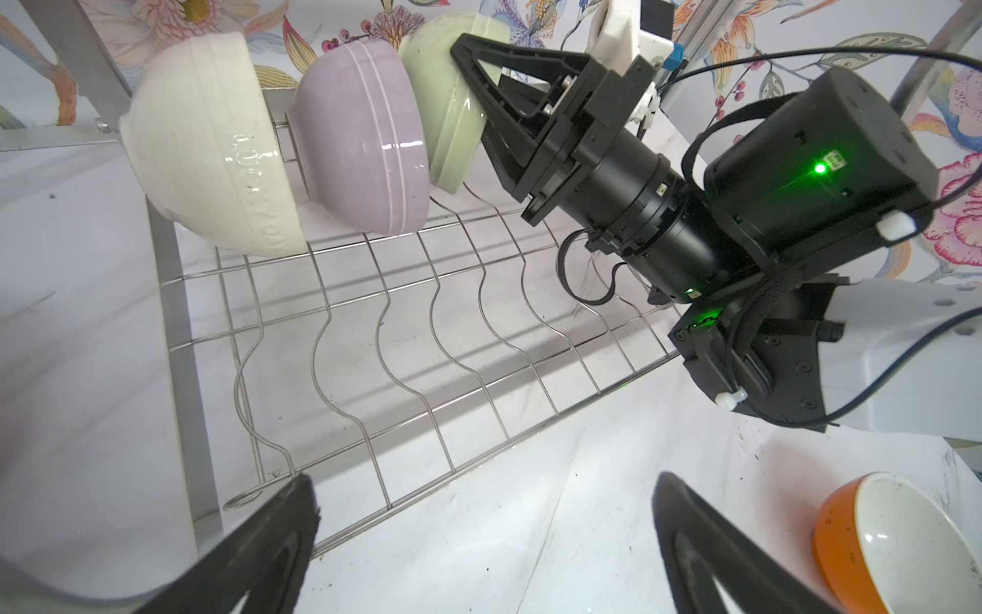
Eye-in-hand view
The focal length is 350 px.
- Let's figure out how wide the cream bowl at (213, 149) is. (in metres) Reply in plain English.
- The estimated width of the cream bowl at (213, 149) is 0.072 m.
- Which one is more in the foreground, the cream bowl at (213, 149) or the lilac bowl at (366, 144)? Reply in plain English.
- Weighing the cream bowl at (213, 149) against the lilac bowl at (366, 144) for camera distance, the nearer is the cream bowl.
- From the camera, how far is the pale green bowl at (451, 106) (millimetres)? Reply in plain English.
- The pale green bowl at (451, 106) appears at a camera distance of 210 mm.
